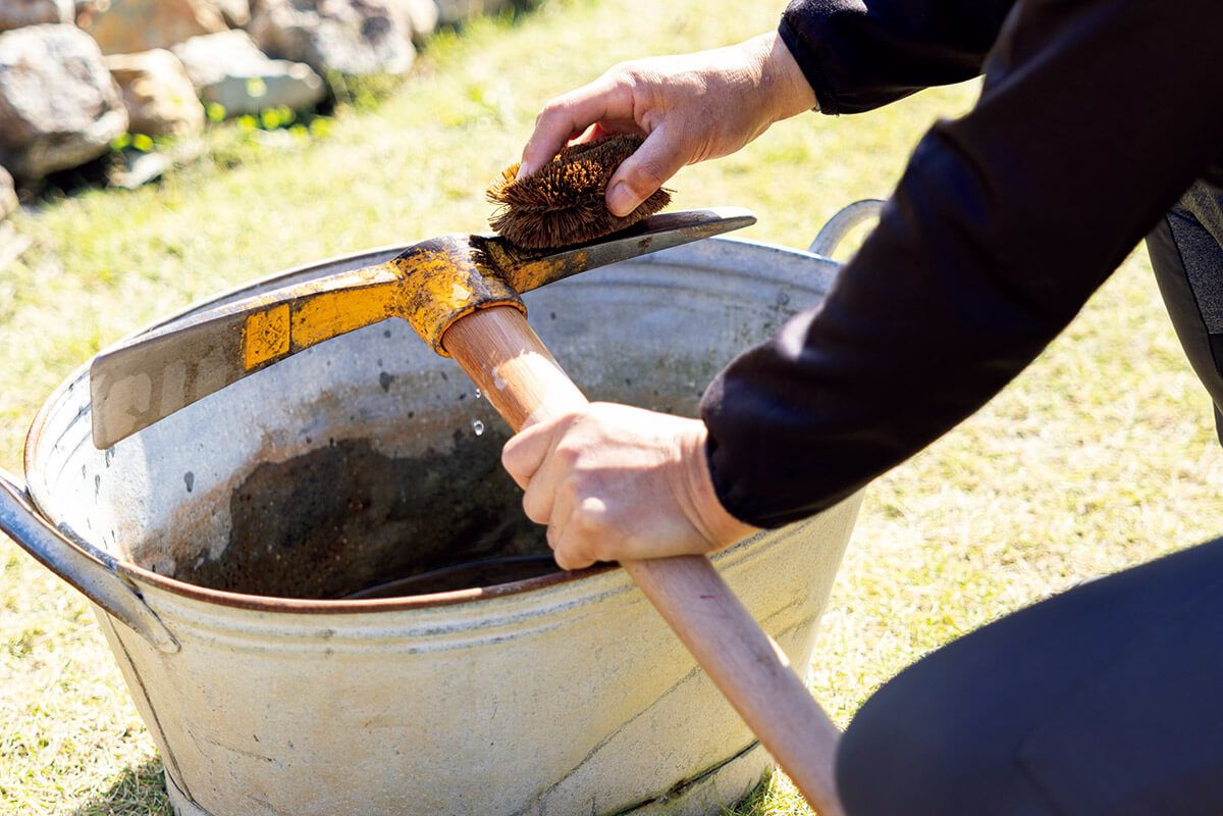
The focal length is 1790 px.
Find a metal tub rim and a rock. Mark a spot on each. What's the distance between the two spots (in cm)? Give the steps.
Metal tub rim: at (317, 606), depth ≈ 90.0 cm
Rock: at (246, 74), depth ≈ 221.8 cm
Difference across the image ≈ 59.4 cm
Depth difference = 221.8 - 90.0 = 131.8 cm
Total distance = √(difference across the image² + depth difference²) = √(59.4² + 131.8²) = 144.6 cm
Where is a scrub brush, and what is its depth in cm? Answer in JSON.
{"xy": [568, 197], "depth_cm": 107.8}
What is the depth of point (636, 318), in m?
1.28
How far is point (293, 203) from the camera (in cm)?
203.1
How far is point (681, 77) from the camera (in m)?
1.11
